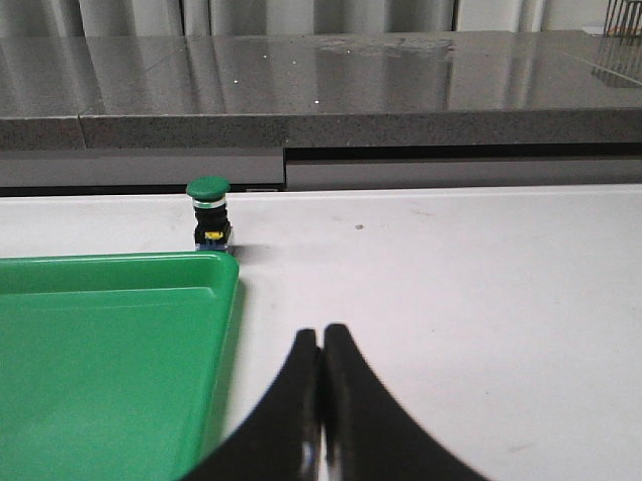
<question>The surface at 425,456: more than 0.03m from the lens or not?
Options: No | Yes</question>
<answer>Yes</answer>
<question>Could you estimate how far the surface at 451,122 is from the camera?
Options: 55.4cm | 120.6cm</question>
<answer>55.4cm</answer>
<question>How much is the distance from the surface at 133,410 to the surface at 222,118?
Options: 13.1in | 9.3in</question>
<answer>13.1in</answer>
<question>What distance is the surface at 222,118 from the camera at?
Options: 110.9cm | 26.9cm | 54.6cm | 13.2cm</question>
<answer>54.6cm</answer>
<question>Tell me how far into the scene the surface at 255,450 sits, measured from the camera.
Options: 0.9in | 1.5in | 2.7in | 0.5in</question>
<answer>2.7in</answer>
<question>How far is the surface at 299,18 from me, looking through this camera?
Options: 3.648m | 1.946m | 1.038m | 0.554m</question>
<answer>1.038m</answer>
